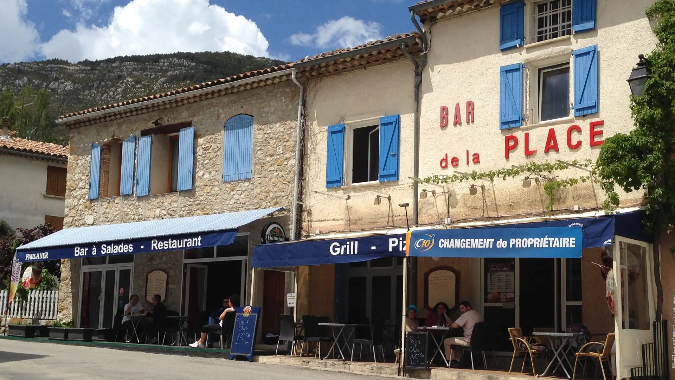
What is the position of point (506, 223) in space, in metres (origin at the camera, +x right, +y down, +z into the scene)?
(2.52, 0.50, 11.43)

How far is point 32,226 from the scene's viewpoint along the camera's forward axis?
89.6 feet

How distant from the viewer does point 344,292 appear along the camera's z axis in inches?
610

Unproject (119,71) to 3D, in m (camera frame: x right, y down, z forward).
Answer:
(-21.34, -11.61, 74.69)

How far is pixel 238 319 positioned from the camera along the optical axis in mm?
14312

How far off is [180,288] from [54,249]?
10.8 ft

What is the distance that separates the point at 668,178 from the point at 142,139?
40.9 ft

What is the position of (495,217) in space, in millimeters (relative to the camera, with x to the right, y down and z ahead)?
(2634, 454, 12727)

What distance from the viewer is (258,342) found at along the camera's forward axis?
16.2 m

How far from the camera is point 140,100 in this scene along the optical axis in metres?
18.7

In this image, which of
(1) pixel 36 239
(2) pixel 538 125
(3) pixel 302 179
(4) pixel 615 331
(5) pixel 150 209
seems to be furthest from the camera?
(1) pixel 36 239

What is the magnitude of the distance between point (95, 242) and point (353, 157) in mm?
6454

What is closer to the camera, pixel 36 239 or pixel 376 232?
pixel 376 232

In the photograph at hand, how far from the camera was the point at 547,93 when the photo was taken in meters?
12.8

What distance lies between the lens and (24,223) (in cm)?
2712

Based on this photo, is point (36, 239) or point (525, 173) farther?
point (36, 239)

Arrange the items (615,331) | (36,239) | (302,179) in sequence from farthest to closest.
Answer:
1. (36,239)
2. (302,179)
3. (615,331)

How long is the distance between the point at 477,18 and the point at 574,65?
7.03 ft

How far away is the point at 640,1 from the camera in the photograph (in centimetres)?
1173

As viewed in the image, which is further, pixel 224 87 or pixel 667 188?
pixel 224 87

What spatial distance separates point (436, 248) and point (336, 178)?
391cm

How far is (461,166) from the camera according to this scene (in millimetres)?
13320

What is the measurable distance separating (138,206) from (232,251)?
324cm
